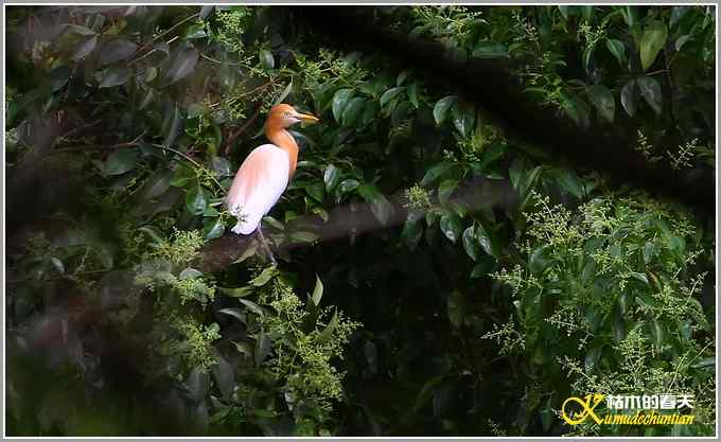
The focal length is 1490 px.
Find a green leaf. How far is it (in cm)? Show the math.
Location: (652, 42)
Opposite edges: (644, 69), (660, 20)
Apparent size = sqrt((660 - 644)^2 + (69 - 20)^2) = 52 px
Actual size ≈ 11.0 cm
Distance from the camera = focal length * actual size / apparent size = 1490 * 11.0 / 52 = 315.2 cm
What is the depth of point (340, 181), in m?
3.347
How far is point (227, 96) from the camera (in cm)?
341.5
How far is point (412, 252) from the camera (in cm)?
345.8
